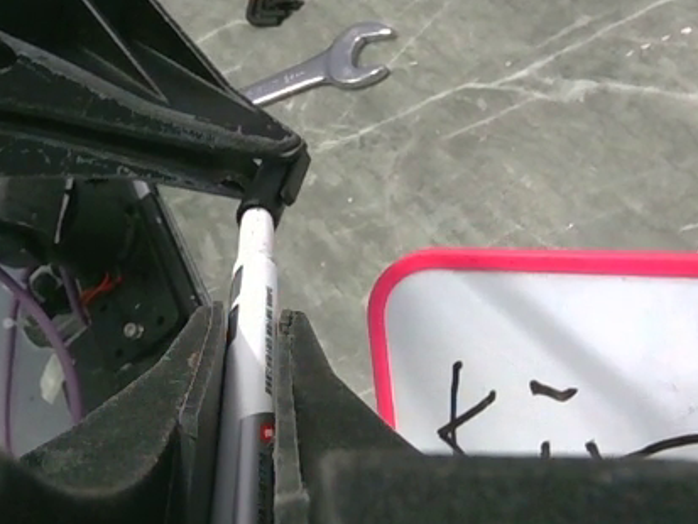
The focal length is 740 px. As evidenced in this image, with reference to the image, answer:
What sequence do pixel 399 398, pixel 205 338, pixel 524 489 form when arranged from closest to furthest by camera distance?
pixel 524 489 → pixel 205 338 → pixel 399 398

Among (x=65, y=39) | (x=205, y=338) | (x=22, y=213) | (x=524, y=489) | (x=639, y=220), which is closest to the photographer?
(x=524, y=489)

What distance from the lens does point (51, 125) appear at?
7.28 inches

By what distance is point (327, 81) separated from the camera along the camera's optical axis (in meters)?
0.502

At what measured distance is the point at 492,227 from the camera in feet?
1.379

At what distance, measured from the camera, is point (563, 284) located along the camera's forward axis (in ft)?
0.722

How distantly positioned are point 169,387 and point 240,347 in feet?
0.091

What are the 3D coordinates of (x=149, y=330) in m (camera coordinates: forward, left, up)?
(0.493, 0.137, -0.047)

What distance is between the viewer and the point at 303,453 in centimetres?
8.0

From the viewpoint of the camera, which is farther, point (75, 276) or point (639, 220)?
point (75, 276)

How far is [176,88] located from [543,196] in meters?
0.262

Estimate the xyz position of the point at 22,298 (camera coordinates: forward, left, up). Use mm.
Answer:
(458, 212, -24)

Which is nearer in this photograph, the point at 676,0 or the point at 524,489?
the point at 524,489

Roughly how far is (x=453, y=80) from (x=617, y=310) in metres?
0.277

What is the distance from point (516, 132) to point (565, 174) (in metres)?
0.040

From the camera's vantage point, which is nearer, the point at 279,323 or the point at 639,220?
the point at 279,323

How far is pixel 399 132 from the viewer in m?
0.466

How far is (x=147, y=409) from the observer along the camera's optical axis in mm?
90

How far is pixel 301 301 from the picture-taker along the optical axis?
1.515 ft

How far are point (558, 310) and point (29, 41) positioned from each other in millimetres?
171

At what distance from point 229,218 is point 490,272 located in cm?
30.8

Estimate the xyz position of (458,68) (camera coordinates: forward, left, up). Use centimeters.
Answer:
(46.1, -6.7, 12.1)

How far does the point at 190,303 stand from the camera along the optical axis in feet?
1.611
